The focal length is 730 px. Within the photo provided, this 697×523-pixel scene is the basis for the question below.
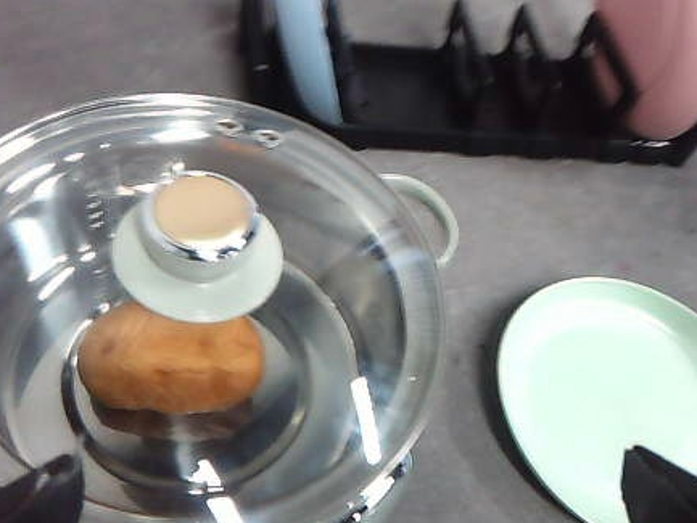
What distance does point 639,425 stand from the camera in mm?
507

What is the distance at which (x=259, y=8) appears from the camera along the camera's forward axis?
0.60 m

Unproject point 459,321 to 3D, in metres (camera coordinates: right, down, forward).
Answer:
(0.082, 0.044, 0.536)

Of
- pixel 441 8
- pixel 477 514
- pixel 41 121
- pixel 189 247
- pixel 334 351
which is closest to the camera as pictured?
pixel 477 514

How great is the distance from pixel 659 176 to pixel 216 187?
0.51 meters

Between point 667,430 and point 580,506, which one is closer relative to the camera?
point 580,506

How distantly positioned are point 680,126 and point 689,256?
0.11 meters

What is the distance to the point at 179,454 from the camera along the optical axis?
15.68 inches

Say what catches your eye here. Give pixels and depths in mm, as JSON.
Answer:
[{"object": "green plate", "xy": [635, 398], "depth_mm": 520}, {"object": "orange-brown potato", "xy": [173, 361], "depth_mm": 362}, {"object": "pink plate", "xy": [672, 12], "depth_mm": 563}]

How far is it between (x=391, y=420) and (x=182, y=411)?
11.8 centimetres

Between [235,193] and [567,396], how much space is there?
313 mm

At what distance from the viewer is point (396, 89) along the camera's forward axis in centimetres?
66.1

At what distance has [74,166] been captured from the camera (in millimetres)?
385

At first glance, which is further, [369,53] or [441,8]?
[441,8]

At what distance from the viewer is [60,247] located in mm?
397

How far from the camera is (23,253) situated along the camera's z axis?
1.232 feet

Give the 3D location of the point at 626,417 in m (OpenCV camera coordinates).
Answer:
(0.196, 0.110, 0.509)

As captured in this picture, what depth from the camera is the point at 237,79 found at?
63.2 centimetres
